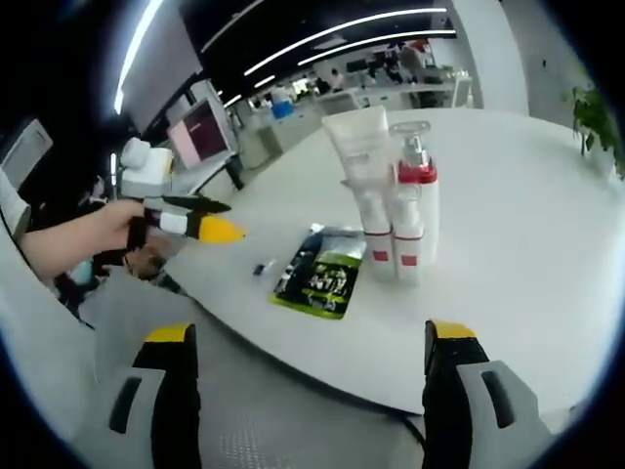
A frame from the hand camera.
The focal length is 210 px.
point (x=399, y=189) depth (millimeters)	164
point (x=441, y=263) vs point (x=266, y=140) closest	point (x=441, y=263)
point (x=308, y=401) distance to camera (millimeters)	162
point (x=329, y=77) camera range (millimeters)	3301
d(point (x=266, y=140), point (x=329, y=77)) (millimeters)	1930
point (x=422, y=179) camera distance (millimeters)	157
